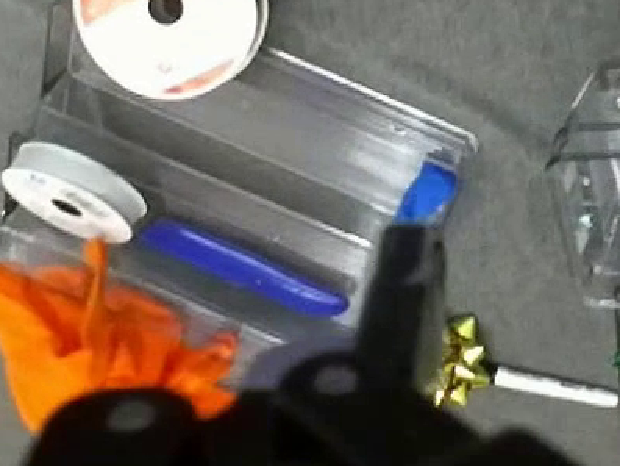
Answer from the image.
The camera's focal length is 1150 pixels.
crumpled orange cloth visible ... yes
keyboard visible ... no
small white spool pixel ... (72, 188)
